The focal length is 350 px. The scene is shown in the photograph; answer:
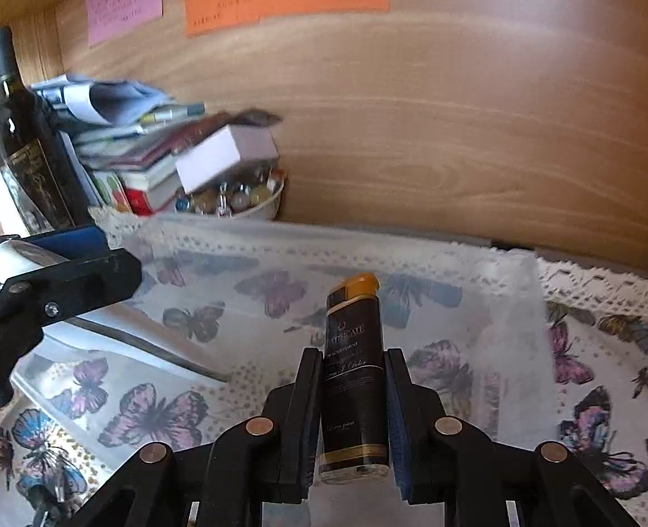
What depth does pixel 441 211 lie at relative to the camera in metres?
0.317

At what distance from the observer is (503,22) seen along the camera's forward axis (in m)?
0.193

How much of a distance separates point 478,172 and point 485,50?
0.110 meters

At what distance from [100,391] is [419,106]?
33.4 cm

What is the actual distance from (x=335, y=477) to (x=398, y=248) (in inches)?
8.04

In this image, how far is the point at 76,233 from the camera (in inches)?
4.95

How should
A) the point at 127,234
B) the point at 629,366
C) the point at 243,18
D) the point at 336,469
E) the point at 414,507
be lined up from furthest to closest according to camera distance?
the point at 127,234
the point at 243,18
the point at 629,366
the point at 414,507
the point at 336,469

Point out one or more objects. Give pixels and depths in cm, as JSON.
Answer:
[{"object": "wooden shelf", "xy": [470, 140], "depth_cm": 26.6}]

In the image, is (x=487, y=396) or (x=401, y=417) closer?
(x=401, y=417)

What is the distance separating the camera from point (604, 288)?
0.680ft

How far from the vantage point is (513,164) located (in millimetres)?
262

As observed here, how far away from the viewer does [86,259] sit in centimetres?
9.9

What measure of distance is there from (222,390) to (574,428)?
0.214 m

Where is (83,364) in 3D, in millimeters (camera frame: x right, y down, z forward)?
(-190, 75, 216)

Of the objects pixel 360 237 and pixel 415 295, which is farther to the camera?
pixel 360 237

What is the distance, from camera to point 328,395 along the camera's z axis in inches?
4.07

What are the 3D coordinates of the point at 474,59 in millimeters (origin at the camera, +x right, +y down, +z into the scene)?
(115, -163, 223)

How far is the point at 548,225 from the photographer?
28.0 centimetres
